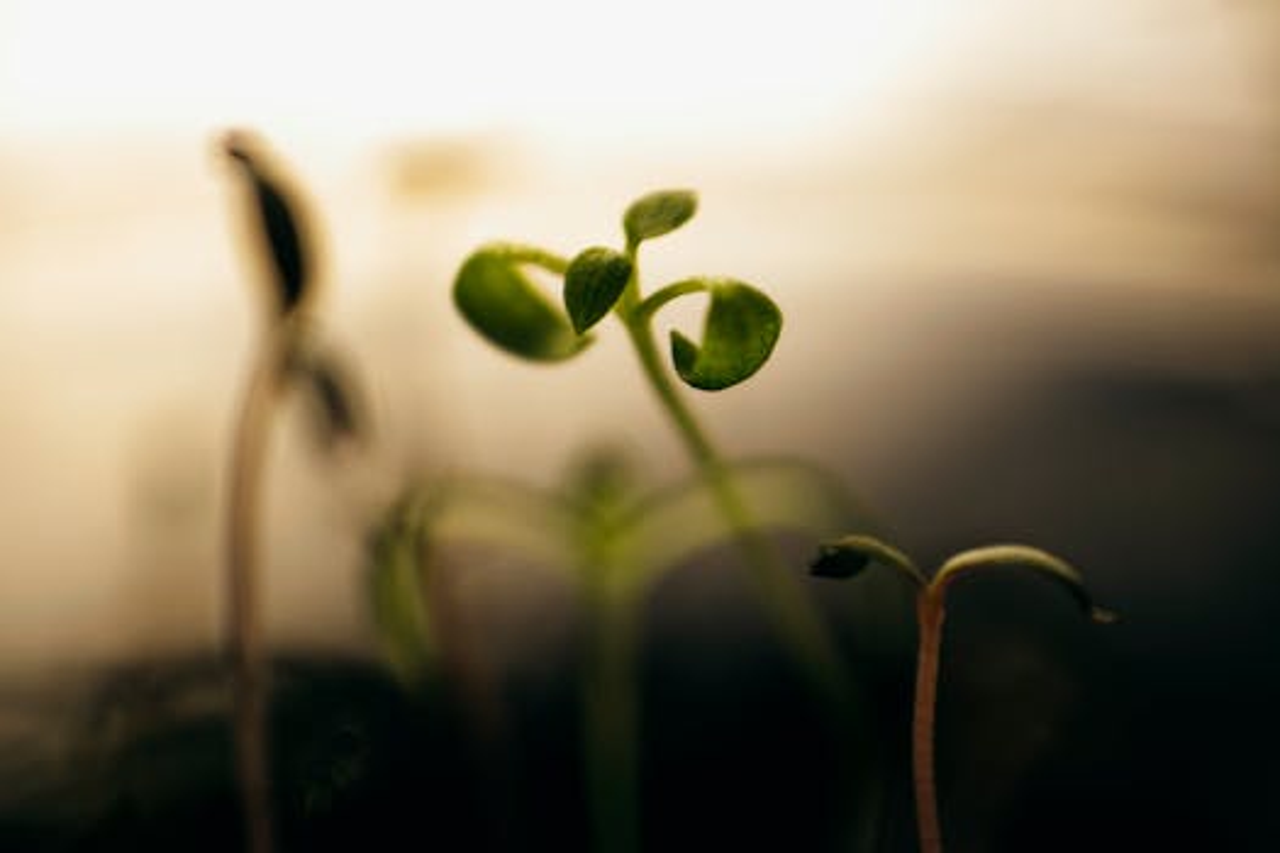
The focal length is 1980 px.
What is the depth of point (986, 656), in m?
0.156
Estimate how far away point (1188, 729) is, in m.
0.154
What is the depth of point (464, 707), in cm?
15.7
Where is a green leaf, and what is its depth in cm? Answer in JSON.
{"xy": [1025, 561], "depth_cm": 10.5}
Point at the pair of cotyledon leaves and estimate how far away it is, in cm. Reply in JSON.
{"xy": [603, 291], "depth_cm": 10.2}
